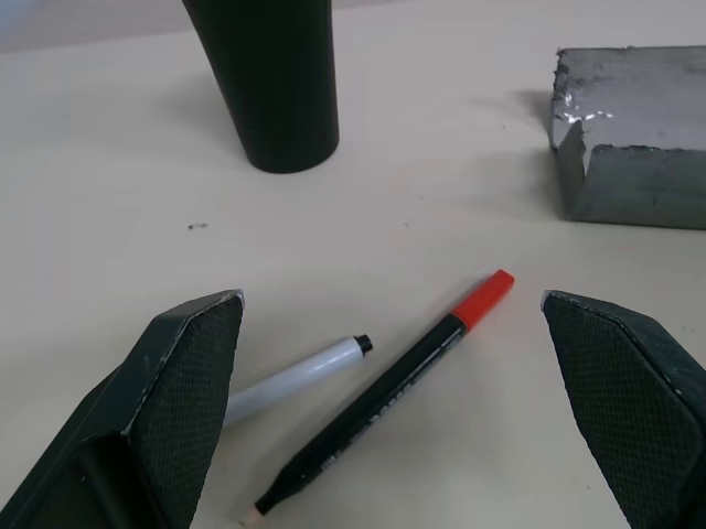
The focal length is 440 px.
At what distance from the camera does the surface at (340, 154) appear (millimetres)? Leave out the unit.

275

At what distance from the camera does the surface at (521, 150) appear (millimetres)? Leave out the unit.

252

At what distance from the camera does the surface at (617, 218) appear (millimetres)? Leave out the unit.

208

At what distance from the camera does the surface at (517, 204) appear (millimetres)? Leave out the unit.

225

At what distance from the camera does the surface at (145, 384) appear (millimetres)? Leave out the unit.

62

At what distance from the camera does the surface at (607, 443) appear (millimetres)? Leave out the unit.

77

